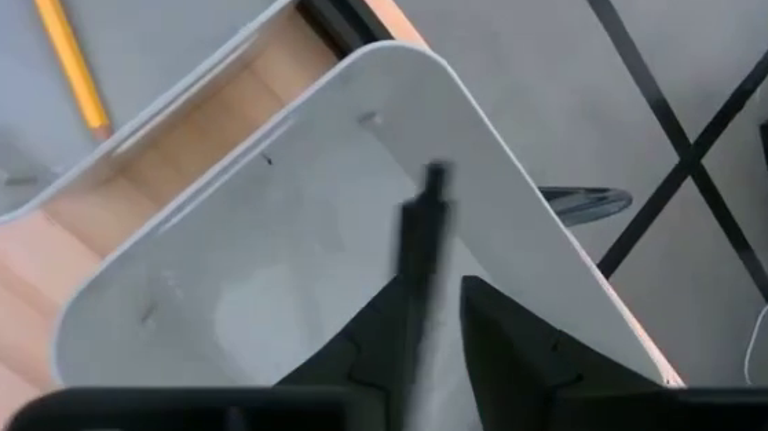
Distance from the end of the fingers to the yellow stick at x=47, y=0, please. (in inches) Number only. 6.9
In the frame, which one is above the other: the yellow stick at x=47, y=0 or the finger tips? the yellow stick at x=47, y=0
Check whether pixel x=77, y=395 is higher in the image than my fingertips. no
